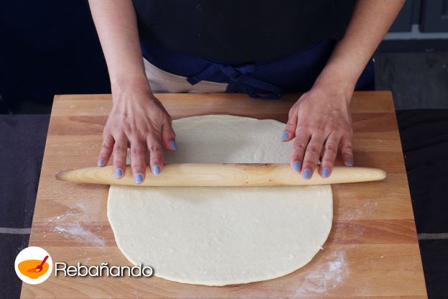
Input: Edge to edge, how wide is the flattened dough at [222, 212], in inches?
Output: 12.8 in
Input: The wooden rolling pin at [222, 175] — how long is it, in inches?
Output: 19.1 in
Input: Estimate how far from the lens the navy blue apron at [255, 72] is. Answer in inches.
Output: 47.8 in
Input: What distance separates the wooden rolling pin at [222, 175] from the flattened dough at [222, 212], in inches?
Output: 2.2 in
